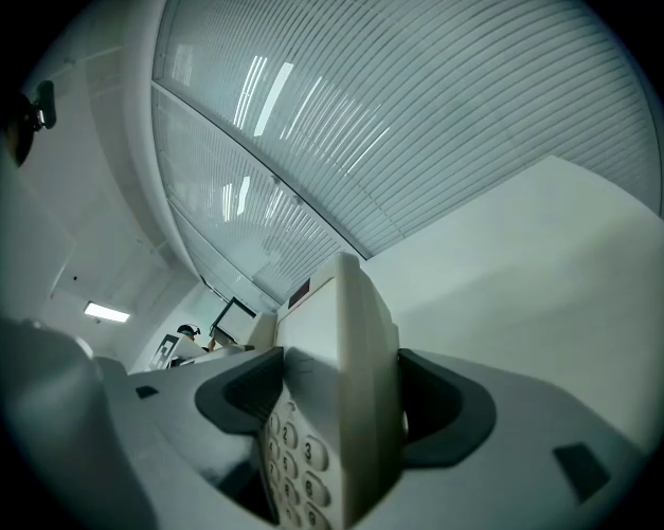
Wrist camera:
Please tell me the depth of point (246,315) as seen from the camera. Measure in m. around 1.55 m
Is point (248,299) or is point (287,282) the farther one from the camera? point (248,299)
Let me check the distance from point (216,273) to point (248,299). Measure in m. around 0.60 m
Depth reading at point (228,317), in m? around 1.49 m
What is the depth value of point (366,121), in m? around 0.30 m
Is the gap between the camera and point (226,260) smaller than 2.2 m? yep
how far between point (246,315) and point (287,282)
Measure in m. around 0.90 m
distance from camera to point (216,273), in m? around 1.99 m
